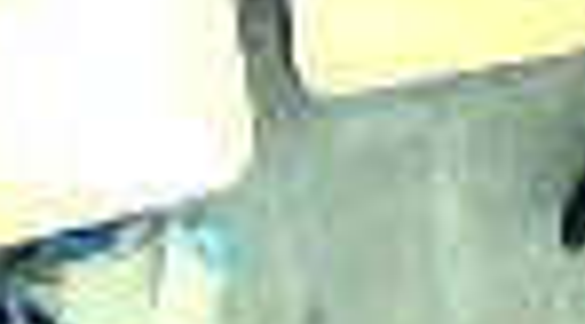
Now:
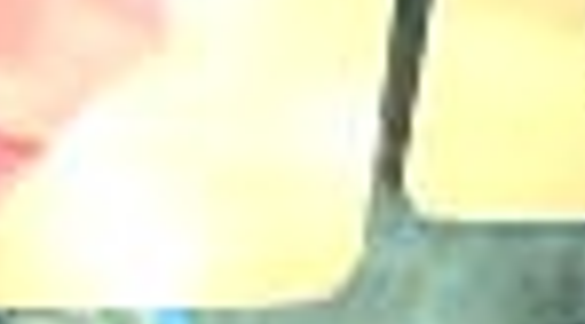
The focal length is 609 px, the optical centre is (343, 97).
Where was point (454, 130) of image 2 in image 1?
[339, 11]
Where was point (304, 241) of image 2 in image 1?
[202, 141]
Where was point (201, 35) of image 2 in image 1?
[71, 8]
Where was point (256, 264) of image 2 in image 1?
[167, 169]
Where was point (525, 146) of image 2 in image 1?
[408, 12]
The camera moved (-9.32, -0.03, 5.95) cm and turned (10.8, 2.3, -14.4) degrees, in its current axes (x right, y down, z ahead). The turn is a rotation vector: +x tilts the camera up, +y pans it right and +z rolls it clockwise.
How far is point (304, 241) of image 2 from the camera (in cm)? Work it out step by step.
Match in image 1: (202, 141)
Lens distortion: small
Without the rotation = (202, 141) rotated by (-10.8, -2.3, 14.4) degrees = (151, 218)
Shift in x = 151 - 304 = -153 px
Pixels from centre = 151 - 343 = -192 px
Depth = (focal length * move right - pixels from centre * move ahead) / shift = (609 * (-9.32) - (-192) * 5.95) / (-153) = (-5675.88 - (-1142.4)) / (-153) = -4533.48 / (-153) = 29.6 cm
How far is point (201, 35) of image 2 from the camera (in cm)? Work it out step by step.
Match in image 1: (71, 8)
Lens distortion: too large to triangulate
Depth ≈ 26.4 cm
